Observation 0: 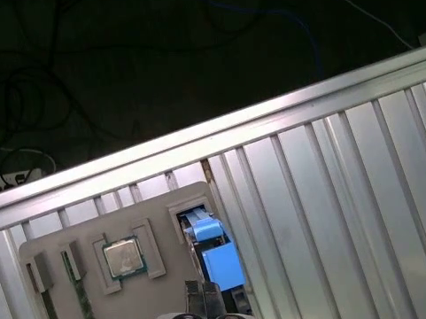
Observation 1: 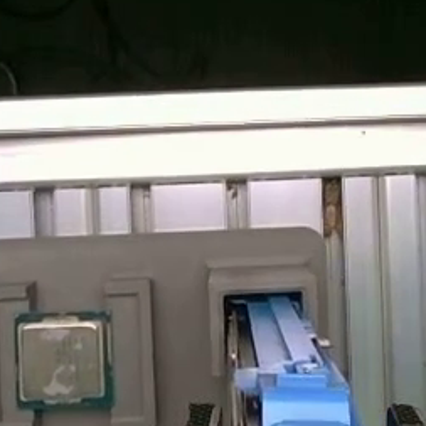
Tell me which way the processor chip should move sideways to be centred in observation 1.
right
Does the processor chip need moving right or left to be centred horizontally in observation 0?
right
